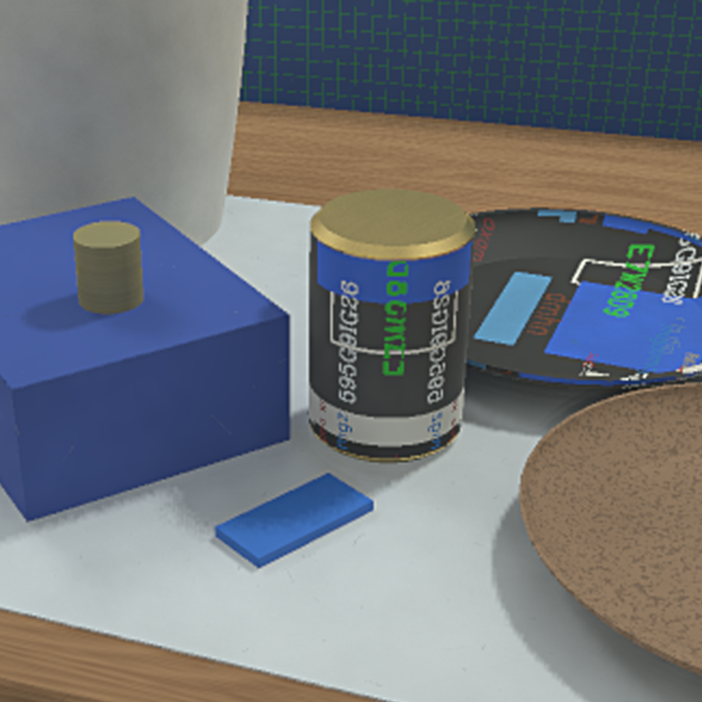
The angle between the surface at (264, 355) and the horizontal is 90°.
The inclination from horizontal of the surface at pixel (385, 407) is 90°.
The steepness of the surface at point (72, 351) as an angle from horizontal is 0°.
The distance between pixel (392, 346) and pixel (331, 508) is 3in.
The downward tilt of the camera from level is 28°.
